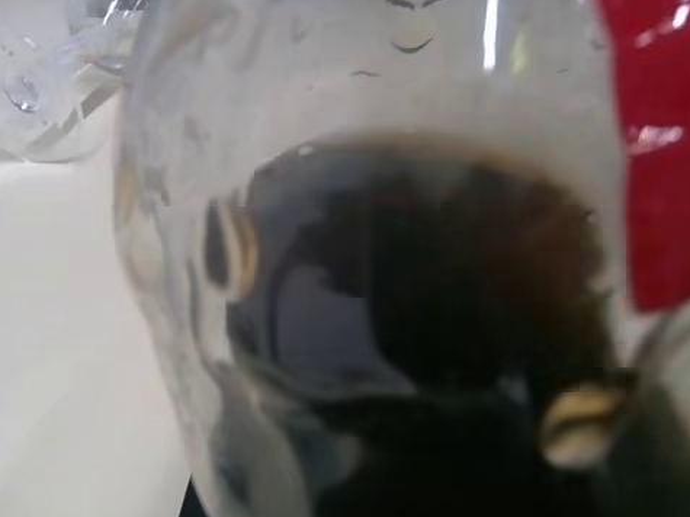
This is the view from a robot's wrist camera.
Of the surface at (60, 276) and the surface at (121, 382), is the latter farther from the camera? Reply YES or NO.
NO

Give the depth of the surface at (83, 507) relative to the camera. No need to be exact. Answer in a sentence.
The camera is 15 cm from the surface at (83, 507).

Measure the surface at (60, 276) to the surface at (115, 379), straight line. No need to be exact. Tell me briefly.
~7 cm

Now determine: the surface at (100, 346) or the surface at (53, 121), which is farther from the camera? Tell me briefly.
the surface at (53, 121)

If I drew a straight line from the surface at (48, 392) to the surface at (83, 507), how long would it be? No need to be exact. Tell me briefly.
Around 5 cm.

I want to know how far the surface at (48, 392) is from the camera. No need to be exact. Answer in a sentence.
The depth is 18 cm.

